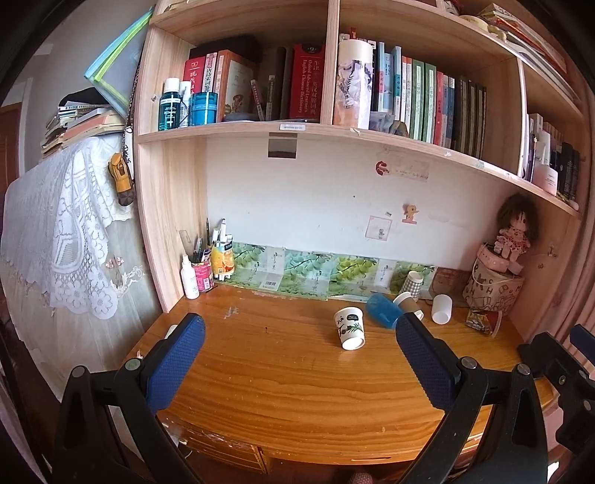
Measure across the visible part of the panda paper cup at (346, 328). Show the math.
True size ≈ 6.0 cm
Opposite edges: (337, 331), (363, 325)
Size in pixels = √((363 - 337)² + (331 - 325)²) = 27 px
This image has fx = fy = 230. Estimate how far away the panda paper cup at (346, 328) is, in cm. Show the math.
Distance from the camera = focal length · true size / size in pixels = 230 · 6.0 / 27 = 51.1 cm
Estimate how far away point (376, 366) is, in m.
0.44
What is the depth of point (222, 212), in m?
0.71
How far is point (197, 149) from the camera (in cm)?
58.0
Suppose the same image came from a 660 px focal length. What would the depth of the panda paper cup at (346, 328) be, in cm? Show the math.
Distance from the camera = focal length · true size / size in pixels = 660 · 6.0 / 27 = 146.7 cm
